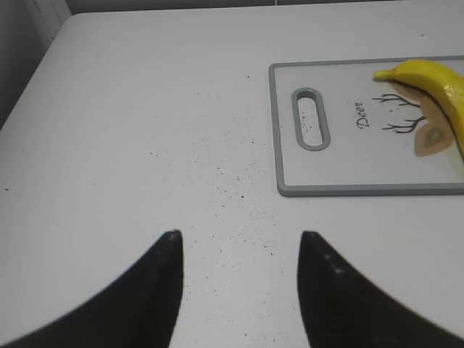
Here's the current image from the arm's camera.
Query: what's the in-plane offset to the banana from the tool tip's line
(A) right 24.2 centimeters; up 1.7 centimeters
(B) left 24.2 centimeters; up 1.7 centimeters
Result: A
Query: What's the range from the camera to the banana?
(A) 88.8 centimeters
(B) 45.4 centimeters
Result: B
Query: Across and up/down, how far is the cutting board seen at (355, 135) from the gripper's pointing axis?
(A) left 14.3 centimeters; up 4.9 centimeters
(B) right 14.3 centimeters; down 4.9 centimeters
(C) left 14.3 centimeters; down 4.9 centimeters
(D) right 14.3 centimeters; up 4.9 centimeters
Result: B
